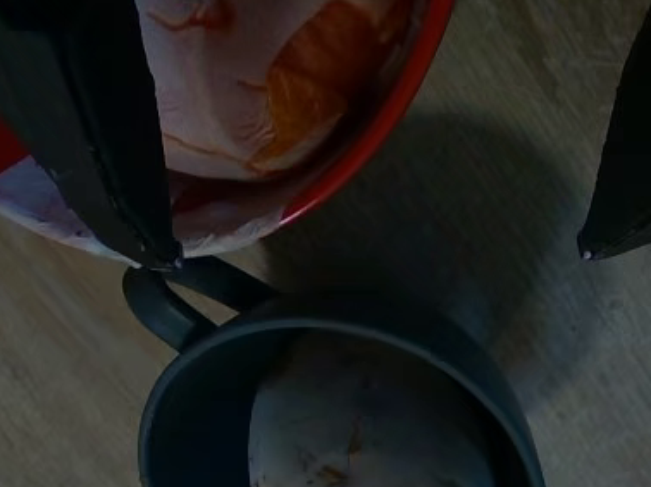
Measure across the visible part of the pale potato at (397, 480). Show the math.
Real span: about 6.3 cm
Opposite edges: (250, 480), (491, 480)
Span in pixels = 491 - 250 = 241 px
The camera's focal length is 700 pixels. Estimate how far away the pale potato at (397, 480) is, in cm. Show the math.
Distance from the camera = focal length * real span / span in pixels = 700 * 6.3 / 241 = 18.3 cm
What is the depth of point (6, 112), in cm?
7.1
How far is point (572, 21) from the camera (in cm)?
17.4
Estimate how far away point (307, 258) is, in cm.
22.3
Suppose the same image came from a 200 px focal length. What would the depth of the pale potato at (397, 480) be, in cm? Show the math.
Distance from the camera = focal length * real span / span in pixels = 200 * 6.3 / 241 = 5.2 cm
